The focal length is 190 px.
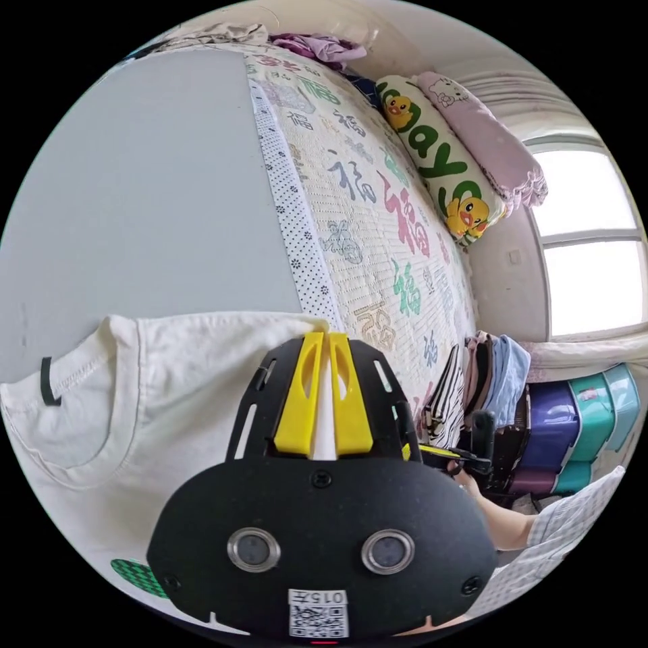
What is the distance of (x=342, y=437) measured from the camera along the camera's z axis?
63 mm

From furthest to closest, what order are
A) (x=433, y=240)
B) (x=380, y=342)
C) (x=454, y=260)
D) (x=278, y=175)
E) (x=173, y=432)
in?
(x=454, y=260) → (x=433, y=240) → (x=380, y=342) → (x=278, y=175) → (x=173, y=432)

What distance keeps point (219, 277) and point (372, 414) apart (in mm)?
134

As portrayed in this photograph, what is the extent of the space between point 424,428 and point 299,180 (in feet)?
1.544

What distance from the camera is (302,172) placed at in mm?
191

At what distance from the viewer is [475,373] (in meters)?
0.537

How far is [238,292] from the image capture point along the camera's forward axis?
0.437ft

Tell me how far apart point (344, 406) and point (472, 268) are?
1337 millimetres

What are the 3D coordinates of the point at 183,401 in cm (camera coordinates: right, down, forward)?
(-9.5, 4.7, 9.9)

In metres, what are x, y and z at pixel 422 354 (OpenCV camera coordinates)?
(0.184, 0.047, 0.331)

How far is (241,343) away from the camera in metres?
0.128

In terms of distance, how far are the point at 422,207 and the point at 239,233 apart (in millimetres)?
580

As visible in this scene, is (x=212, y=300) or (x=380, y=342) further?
(x=380, y=342)

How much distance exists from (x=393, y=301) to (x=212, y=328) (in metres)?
0.250

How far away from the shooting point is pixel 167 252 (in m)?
0.100

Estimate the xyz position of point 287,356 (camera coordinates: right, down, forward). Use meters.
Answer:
(-0.021, 0.014, 0.102)

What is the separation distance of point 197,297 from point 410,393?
327 millimetres

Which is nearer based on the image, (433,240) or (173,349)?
(173,349)

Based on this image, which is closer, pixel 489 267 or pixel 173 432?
pixel 173 432

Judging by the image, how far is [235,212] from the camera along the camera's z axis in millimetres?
134

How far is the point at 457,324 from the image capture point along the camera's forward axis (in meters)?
0.539

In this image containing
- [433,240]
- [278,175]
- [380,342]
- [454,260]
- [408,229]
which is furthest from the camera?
[454,260]

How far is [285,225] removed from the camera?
0.547 feet
